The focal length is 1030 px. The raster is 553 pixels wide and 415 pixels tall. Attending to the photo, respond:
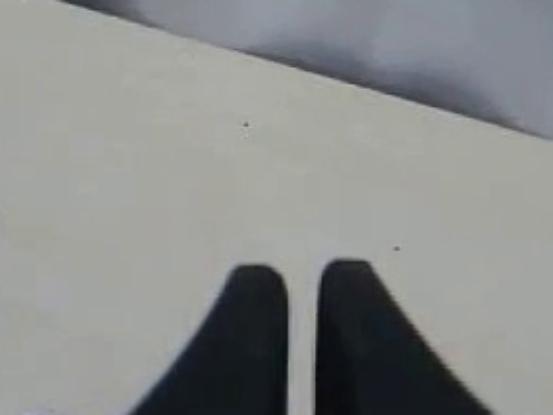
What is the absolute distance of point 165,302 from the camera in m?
0.478

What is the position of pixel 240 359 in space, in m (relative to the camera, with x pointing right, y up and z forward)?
(-0.003, -0.013, 0.092)

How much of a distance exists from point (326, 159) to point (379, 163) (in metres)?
0.027

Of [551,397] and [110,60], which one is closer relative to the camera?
[551,397]

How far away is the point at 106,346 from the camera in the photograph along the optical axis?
18.24 inches

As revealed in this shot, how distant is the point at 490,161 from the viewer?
1.782 ft

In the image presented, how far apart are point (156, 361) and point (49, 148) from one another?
0.127m

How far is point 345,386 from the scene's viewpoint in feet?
0.296

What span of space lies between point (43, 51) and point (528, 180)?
0.266m

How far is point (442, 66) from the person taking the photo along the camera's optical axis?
534mm

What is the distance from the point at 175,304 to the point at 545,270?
17.9 centimetres

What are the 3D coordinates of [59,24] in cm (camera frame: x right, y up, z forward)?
(-12.0, 10.1, 56.5)

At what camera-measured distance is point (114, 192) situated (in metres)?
0.508

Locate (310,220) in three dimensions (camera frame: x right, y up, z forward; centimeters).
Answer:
(1.6, -0.6, 51.0)

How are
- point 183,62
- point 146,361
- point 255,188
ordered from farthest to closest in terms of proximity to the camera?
point 183,62 > point 255,188 > point 146,361

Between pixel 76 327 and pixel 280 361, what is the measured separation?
1.264 ft

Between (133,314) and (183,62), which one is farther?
(183,62)

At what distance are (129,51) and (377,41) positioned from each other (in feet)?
0.444

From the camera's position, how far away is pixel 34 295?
47.3cm

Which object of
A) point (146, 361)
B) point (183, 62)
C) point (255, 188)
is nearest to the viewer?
point (146, 361)

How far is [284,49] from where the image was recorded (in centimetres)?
56.0

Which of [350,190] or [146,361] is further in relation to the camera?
[350,190]

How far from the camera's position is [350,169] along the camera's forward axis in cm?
52.9
